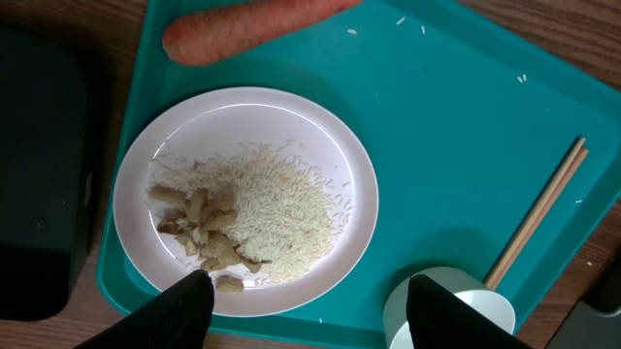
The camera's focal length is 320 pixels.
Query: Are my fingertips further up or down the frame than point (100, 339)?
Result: up
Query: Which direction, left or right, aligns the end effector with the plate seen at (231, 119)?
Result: left
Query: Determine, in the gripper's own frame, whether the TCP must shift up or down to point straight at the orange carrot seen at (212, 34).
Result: up
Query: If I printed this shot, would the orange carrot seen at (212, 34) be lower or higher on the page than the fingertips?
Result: higher
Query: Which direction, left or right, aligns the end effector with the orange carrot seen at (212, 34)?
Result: left
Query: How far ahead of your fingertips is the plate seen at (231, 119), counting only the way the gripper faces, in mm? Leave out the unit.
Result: 138
